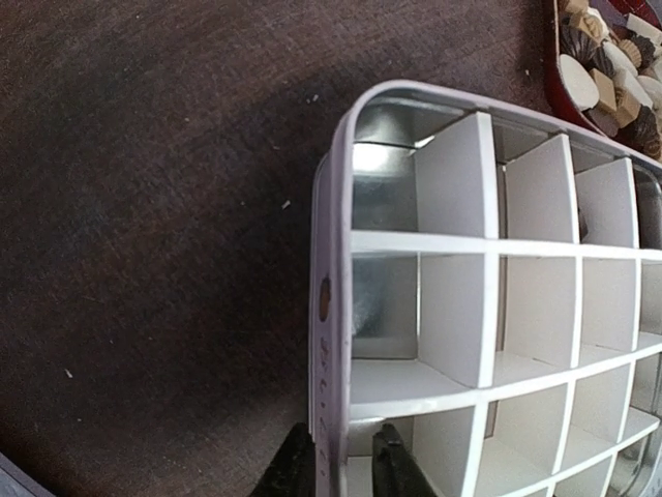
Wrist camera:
The picture puts the surface at (x=205, y=116) at a depth of 129 mm.
The direct distance between the surface at (x=121, y=39) and the surface at (x=164, y=40) works out to 24 mm.
Seen from the camera, the surface at (x=463, y=314) lies at a depth of 107 mm.
From the viewpoint of this photo, the surface at (x=164, y=40) is 125 mm away.
Between the surface at (x=121, y=39) and the surface at (x=302, y=464), the lens is nearest to the surface at (x=302, y=464).
From the viewpoint of this photo, the surface at (x=431, y=401) is 91 mm away.
In this image, the depth of the surface at (x=468, y=161) is roughly 105 mm.
